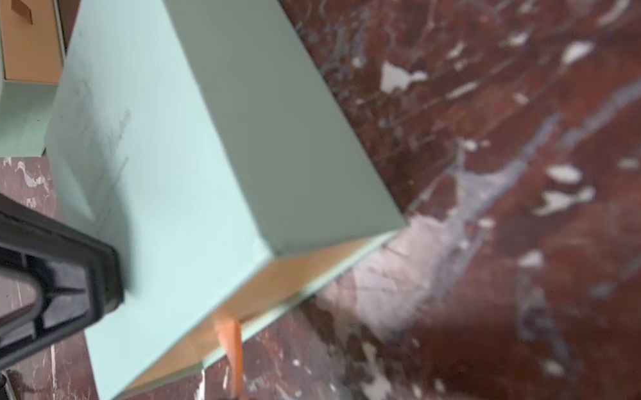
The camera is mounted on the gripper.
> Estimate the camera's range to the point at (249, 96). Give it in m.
0.081 m.
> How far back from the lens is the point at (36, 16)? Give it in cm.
22.3 cm.
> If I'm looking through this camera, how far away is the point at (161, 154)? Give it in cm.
8.5 cm.
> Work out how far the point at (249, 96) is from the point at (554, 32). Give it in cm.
4.9 cm.
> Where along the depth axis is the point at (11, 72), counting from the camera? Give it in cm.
20.3 cm.
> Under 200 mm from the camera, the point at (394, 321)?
Yes.
